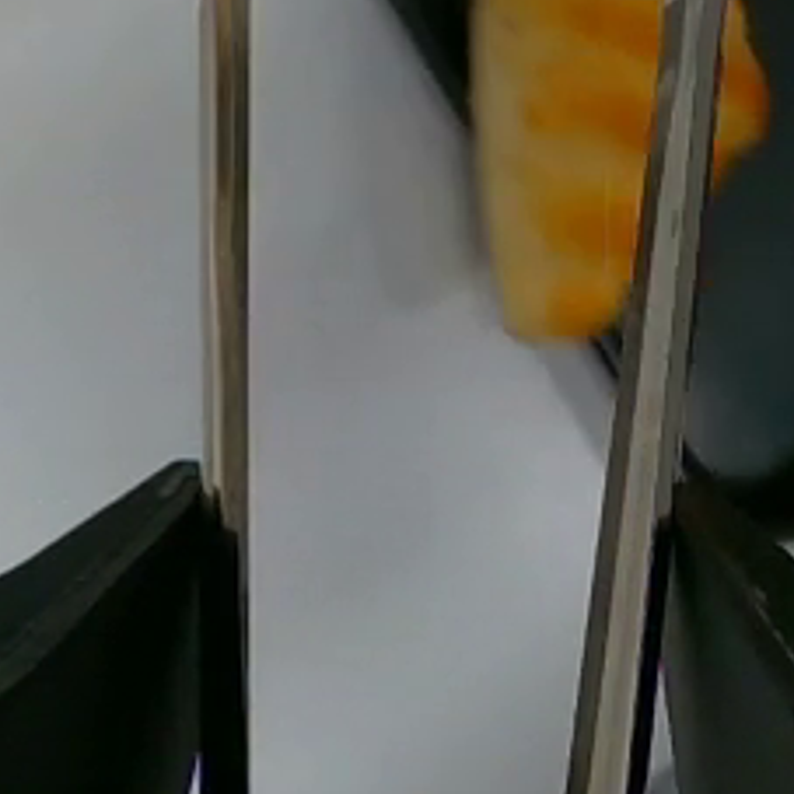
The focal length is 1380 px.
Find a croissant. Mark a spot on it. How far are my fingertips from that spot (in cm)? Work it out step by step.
Where the fingertips would meet: pixel (433, 502), depth ~ 14.9 cm
Croissant: pixel (561, 92), depth ~ 32.0 cm
Forward = object depth - fingertip depth = 32.0 - 14.9 = 17.1 cm
Right of the fingertips ~ 2.3 cm
Down from the fingertips ~ -7.6 cm
Total distance = sqrt(forward**2 + right**2 + down**2) = sqrt(17.1**2 + 2.3**2 + (-7.6)**2) = 18.9 cm
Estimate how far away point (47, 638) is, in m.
0.10
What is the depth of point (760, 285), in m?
0.41
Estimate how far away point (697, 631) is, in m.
0.12
